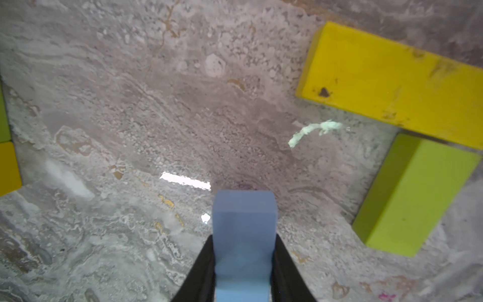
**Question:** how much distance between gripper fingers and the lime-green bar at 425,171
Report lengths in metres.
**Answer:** 0.097

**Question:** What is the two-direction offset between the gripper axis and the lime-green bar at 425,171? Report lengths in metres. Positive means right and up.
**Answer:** 0.088, 0.042

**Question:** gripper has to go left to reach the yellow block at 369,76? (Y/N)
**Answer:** N

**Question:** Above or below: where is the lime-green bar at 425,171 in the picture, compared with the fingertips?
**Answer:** above

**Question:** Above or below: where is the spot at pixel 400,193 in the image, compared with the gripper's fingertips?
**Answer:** above

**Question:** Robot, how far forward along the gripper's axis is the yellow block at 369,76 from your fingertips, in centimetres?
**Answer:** 1.4

